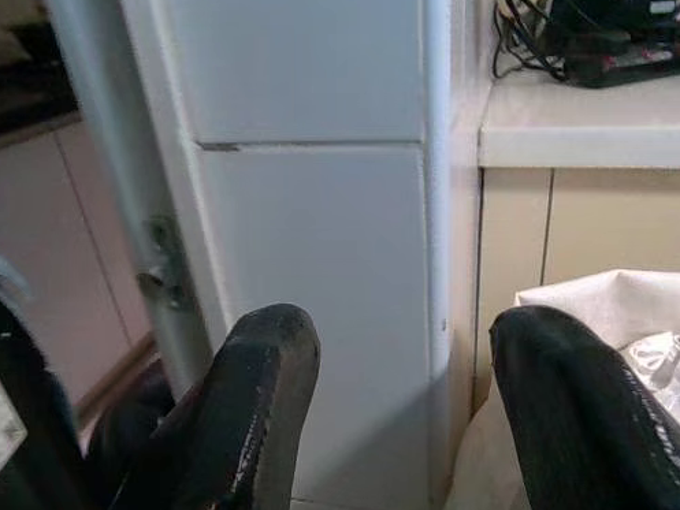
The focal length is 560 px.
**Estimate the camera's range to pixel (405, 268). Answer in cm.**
30.5 cm

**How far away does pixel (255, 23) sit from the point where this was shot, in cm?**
25.3 cm

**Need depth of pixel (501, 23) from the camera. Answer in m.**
0.709 m

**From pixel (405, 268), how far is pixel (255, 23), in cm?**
14.3 cm

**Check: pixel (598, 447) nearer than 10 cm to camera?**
Yes

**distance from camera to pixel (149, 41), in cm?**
26.1 cm

